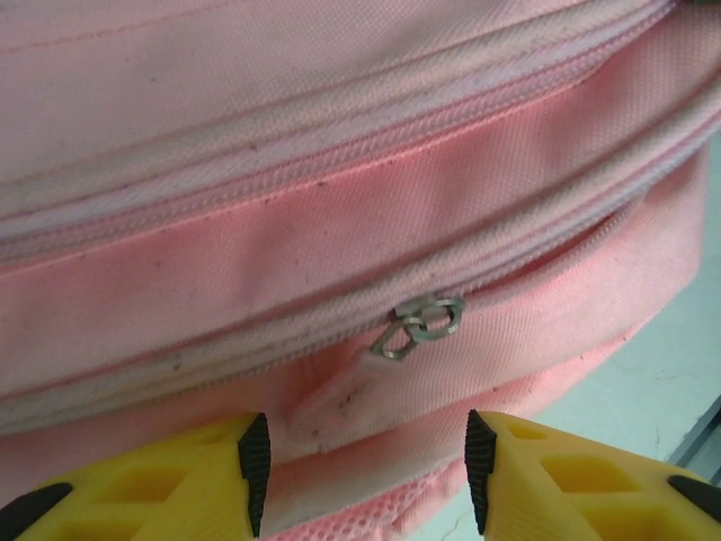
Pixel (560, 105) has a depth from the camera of 8.8 centimeters.
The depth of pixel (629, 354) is 28.5 centimeters.
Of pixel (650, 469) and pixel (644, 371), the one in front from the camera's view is pixel (650, 469).
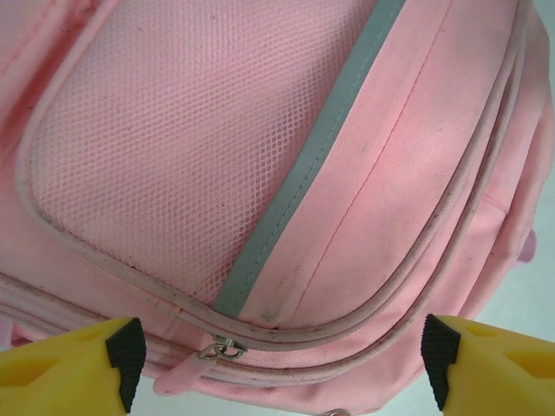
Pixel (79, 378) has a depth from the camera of 6.6 centimeters.
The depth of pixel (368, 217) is 13.4 centimeters.
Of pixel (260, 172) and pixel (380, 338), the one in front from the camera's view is pixel (260, 172).
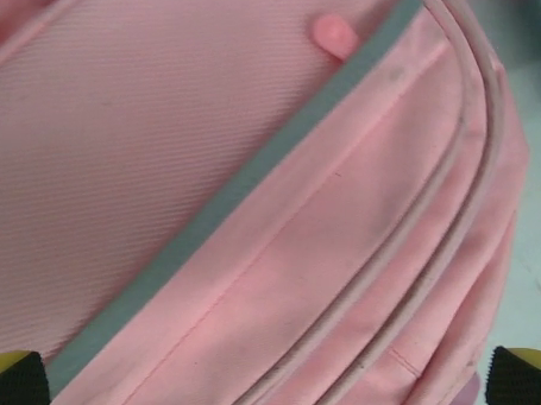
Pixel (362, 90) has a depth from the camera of 17.9 centimeters.
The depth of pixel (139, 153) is 16.8 centimeters.
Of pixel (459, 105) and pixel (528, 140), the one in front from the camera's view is pixel (459, 105).
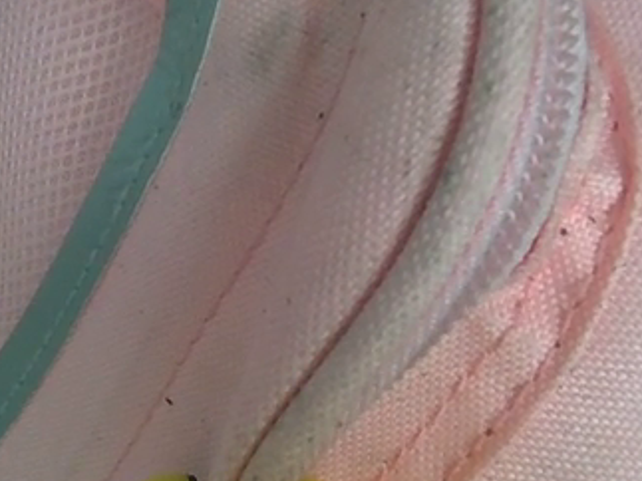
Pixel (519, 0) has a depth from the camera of 8.0 centimeters.
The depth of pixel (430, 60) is 8.1 centimeters.
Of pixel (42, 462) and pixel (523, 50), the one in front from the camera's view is pixel (523, 50).
